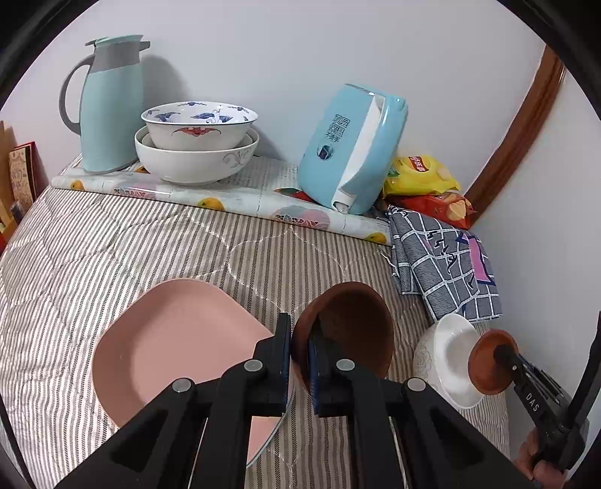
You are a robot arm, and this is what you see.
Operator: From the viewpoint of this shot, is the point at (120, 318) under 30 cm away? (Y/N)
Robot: Y
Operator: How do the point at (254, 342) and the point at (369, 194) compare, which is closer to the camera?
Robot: The point at (254, 342)
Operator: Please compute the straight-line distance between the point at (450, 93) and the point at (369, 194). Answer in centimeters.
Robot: 33.3 cm
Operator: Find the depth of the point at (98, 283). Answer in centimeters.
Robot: 18.4 cm
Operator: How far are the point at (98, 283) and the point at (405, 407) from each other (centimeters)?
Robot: 28.4 cm
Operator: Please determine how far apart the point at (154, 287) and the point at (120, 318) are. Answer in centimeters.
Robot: 3.8 cm
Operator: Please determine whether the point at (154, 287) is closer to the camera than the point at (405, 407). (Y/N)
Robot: N
